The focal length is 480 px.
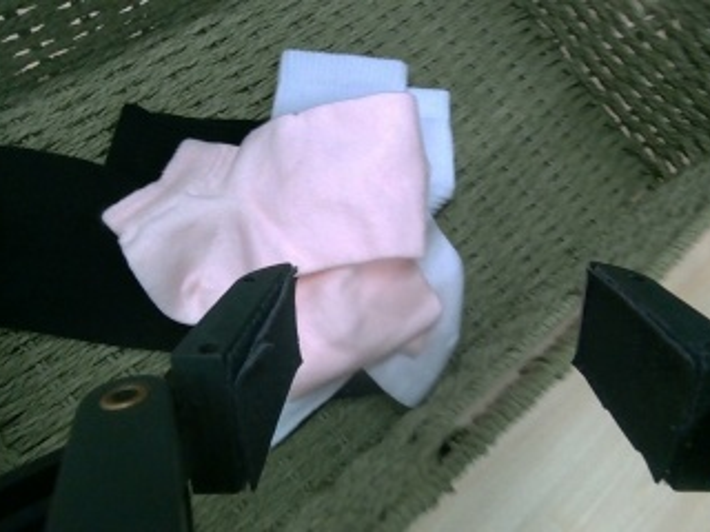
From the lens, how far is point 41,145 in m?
0.25

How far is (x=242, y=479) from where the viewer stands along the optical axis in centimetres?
7.4

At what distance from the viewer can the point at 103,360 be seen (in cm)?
23.1

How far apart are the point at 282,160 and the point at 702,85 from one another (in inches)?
8.90

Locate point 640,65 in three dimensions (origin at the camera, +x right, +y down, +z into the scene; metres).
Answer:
(0.166, -0.117, 0.266)

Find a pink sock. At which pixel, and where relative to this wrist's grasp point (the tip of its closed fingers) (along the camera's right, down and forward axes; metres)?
(311, 200), offset (-0.037, -0.036, 0.102)

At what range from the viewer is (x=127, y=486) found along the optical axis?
0.05 m

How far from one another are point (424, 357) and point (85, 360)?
0.513 ft

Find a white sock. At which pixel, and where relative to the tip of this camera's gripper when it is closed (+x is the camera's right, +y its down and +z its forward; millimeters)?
[433,134], offset (27, -83, 161)

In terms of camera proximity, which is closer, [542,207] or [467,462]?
[467,462]

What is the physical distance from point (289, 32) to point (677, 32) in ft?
0.70

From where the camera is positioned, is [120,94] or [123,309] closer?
[123,309]

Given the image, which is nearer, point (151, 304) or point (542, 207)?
point (151, 304)

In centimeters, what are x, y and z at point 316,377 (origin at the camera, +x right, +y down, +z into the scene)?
(-1.6, 4.6, 20.1)

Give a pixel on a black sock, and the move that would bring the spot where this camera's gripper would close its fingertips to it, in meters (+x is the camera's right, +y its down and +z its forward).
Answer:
(23, 242), offset (-0.166, -0.018, 0.114)

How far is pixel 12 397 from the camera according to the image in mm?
222

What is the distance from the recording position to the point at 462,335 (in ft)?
0.85

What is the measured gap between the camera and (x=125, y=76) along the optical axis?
0.26 m

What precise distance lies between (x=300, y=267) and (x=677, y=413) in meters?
0.16

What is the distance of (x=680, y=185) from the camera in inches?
9.57
